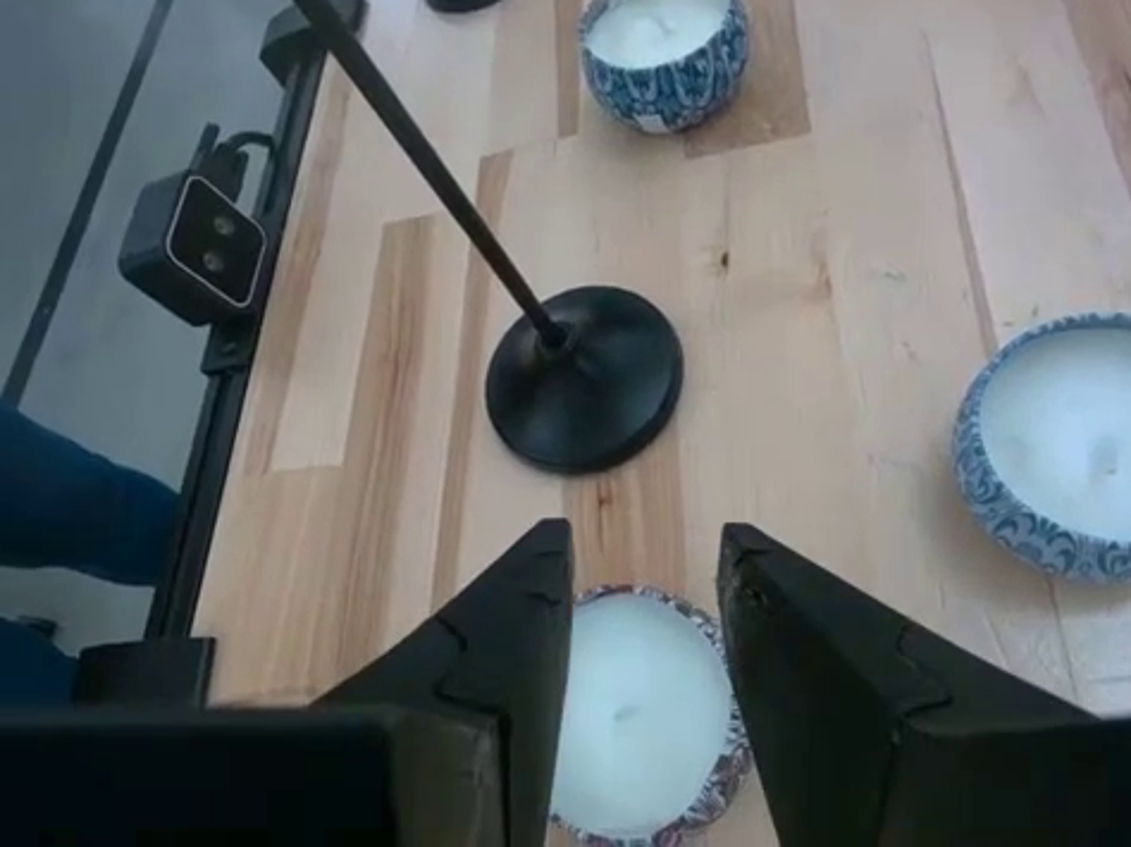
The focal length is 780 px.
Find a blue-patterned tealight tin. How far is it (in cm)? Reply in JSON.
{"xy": [1067, 552], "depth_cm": 17.3}
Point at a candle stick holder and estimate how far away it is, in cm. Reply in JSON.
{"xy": [585, 368], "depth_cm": 25.4}
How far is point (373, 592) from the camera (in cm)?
26.4
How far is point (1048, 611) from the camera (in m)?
0.20
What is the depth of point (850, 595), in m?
0.08
